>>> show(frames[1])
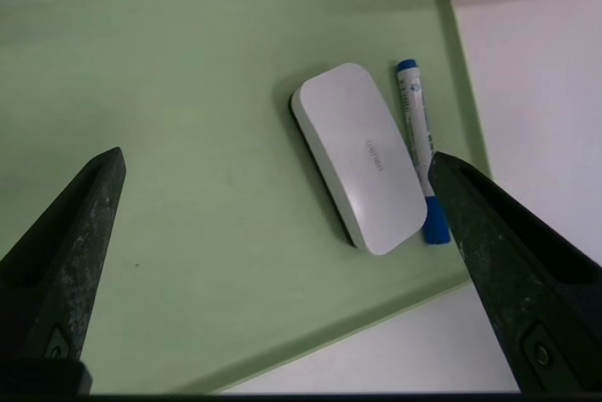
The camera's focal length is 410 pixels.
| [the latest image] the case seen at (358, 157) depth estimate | 27.1 centimeters |
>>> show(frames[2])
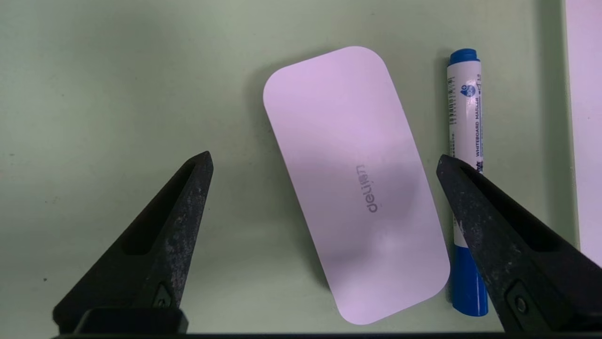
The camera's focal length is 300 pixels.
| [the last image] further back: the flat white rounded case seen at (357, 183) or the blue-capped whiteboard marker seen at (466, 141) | the blue-capped whiteboard marker |
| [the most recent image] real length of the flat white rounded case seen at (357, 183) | 13.0 centimeters |
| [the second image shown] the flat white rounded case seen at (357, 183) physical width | 6.0 centimeters |
